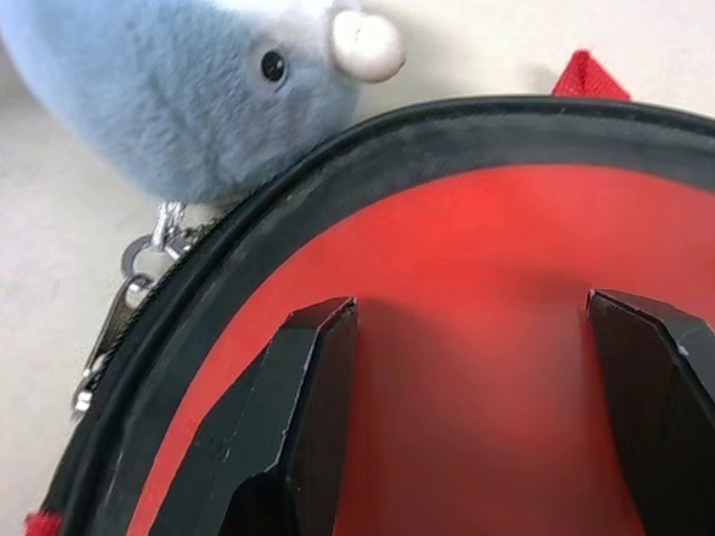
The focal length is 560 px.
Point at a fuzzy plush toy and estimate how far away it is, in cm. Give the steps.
Location: (175, 71)
Endpoints: (13, 60), (403, 60)
Size in pixels = 403 - 13 = 390 px
Actual size ~ 7.3 cm
Depth = focal length * actual size / size in pixels = 560 * 7.3 / 390 = 10.5 cm
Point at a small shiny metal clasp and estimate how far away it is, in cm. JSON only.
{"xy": [139, 264], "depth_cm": 13.2}
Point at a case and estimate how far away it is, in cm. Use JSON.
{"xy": [529, 284], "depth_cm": 11.5}
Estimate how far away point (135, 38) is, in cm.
9.7
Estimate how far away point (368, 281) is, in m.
0.116
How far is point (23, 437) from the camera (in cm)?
11.0
